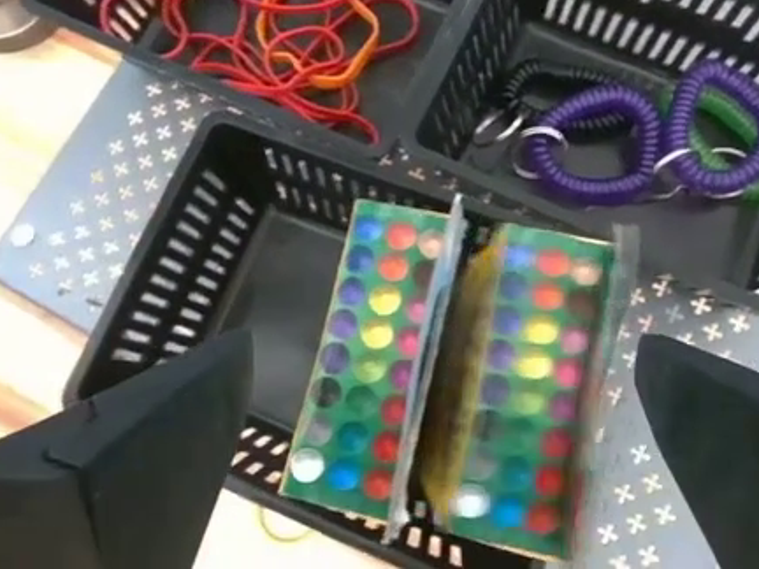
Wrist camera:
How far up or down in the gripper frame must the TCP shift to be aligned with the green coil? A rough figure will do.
I'd say 32 millimetres up.
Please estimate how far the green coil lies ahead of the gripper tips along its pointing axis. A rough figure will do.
143 millimetres or so.
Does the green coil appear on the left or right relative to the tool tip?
That's right.
